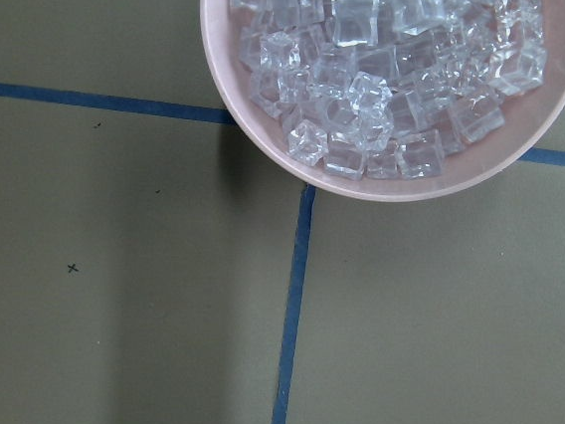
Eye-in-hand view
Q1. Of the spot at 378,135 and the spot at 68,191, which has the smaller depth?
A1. The spot at 378,135.

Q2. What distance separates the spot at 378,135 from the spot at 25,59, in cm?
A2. 26.5 cm.

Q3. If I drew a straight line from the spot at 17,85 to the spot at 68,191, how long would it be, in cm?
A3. 8.7 cm.

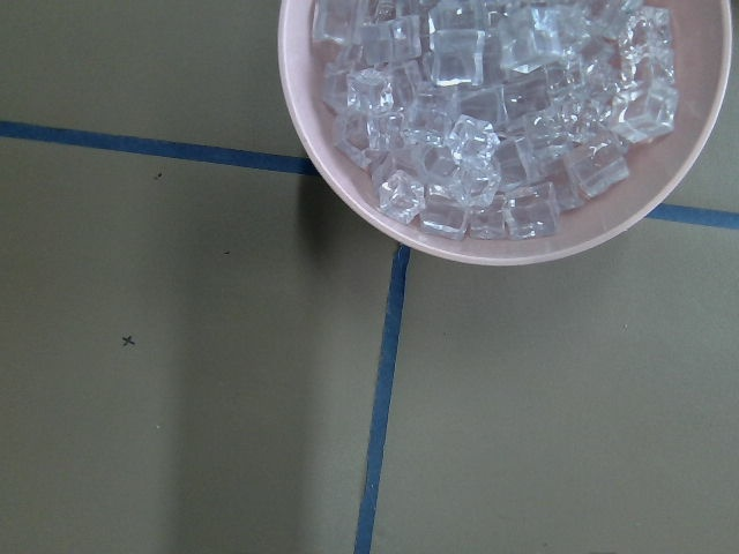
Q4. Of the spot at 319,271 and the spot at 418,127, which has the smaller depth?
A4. The spot at 418,127.

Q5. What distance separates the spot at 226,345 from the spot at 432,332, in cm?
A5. 13.2 cm.

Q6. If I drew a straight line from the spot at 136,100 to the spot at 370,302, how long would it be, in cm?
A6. 19.7 cm.

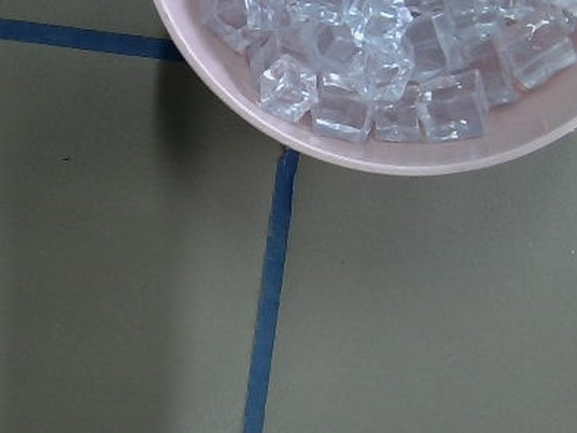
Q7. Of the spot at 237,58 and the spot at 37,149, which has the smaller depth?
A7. The spot at 237,58.

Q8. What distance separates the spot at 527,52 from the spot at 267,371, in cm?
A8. 19.3 cm.

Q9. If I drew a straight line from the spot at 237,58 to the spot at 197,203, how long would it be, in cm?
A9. 8.9 cm.

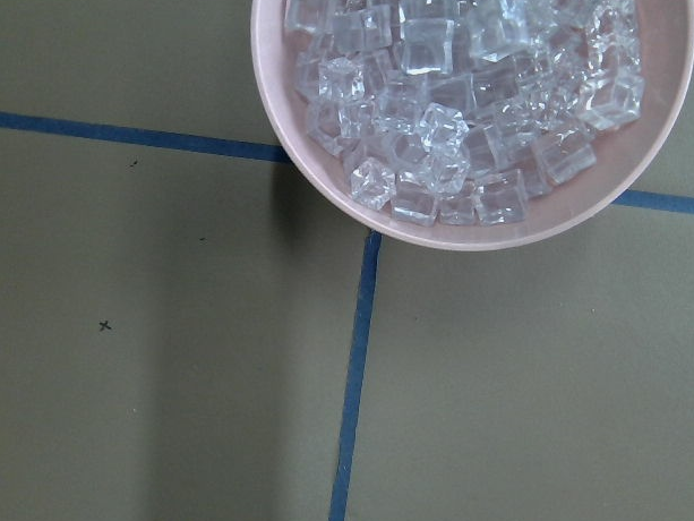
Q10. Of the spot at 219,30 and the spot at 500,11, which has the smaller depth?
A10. The spot at 500,11.

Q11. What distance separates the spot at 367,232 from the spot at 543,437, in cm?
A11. 17.6 cm.

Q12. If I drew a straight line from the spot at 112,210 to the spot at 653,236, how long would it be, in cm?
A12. 34.9 cm.

